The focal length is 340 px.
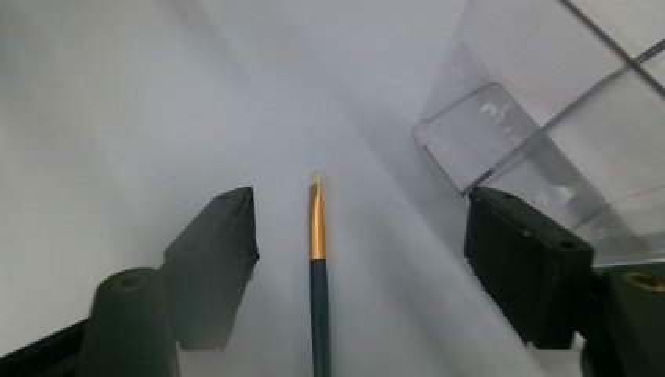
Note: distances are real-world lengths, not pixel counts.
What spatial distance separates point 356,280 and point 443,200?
0.056 meters

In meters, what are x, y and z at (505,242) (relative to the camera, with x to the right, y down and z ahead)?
(0.041, 0.013, 0.080)

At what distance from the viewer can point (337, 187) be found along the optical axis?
0.166 metres

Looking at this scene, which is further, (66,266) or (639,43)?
(639,43)

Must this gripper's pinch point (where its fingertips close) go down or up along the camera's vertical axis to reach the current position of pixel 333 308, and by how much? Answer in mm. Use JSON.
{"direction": "down", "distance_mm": 47}

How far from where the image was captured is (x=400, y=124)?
0.175 m

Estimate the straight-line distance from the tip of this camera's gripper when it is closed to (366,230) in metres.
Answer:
0.050

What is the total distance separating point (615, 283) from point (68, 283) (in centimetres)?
19.9

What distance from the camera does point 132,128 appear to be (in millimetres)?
178

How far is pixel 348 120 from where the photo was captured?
17.7 cm

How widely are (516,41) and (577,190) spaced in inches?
4.16

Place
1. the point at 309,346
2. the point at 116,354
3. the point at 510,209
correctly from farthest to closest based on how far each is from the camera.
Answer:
the point at 309,346 > the point at 510,209 > the point at 116,354

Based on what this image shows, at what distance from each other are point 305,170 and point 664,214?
0.142 metres

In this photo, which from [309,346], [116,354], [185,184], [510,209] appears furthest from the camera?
[185,184]

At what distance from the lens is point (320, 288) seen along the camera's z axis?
0.481 feet

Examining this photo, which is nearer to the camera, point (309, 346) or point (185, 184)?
point (309, 346)

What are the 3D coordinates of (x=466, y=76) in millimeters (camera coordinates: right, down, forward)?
(45, -37, 113)

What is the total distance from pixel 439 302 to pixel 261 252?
0.083 m

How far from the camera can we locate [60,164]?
0.173m

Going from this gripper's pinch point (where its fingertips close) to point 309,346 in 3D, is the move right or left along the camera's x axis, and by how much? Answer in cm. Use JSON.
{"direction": "left", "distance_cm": 1.8}

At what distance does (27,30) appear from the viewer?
7.79 inches

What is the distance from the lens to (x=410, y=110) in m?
0.178

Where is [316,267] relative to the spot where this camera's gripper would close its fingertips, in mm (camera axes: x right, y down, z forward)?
(-16, 28, 37)

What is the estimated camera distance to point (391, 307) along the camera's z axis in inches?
5.89

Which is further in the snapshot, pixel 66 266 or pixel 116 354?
pixel 66 266

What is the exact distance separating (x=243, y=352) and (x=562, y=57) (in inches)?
5.97

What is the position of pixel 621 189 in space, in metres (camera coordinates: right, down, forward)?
(0.114, 0.001, 0.132)
